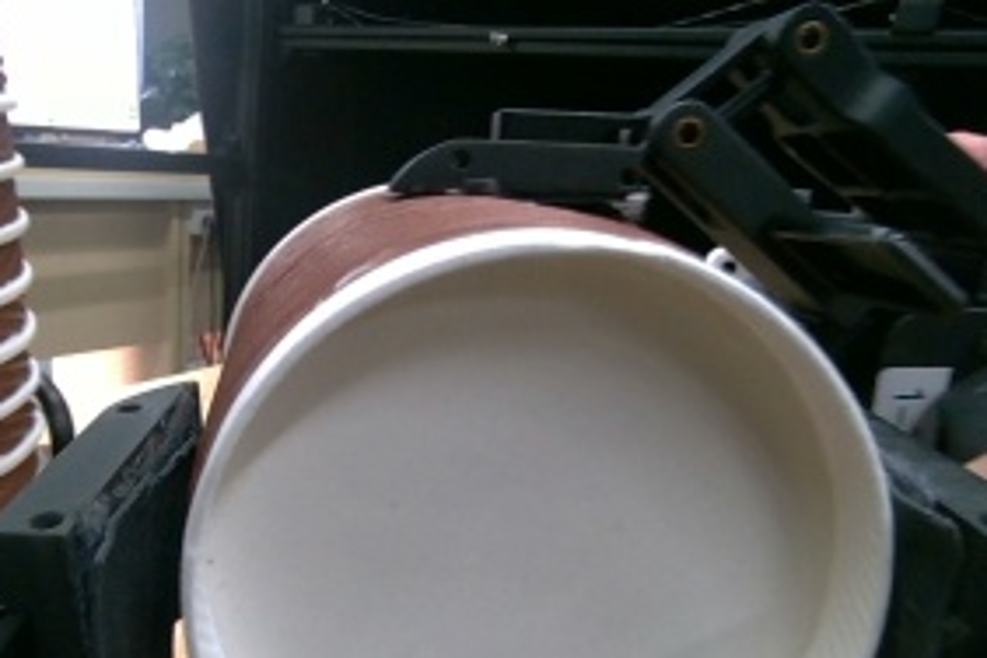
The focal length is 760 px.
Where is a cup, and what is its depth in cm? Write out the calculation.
Location: (537, 551)
Edges: (190, 514), (887, 514)
Span in the image = 887 - 190 = 697 px
True span: about 6.8 cm
Distance from the camera = focal length * true span / span in the image = 760 * 6.8 / 697 = 7.4 cm
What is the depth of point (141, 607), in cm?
8.4
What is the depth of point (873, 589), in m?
0.074
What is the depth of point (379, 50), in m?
1.293
